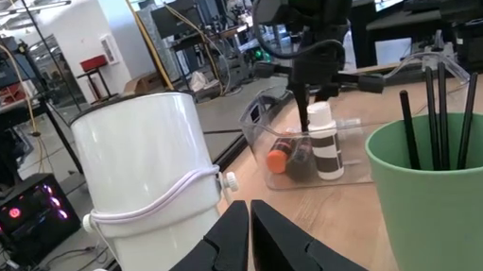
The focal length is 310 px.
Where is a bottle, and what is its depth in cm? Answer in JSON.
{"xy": [322, 125], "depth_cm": 36.7}
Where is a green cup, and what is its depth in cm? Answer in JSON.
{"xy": [448, 209], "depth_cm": 17.4}
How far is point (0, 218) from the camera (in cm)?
199.7
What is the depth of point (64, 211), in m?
2.296
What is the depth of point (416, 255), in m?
0.209
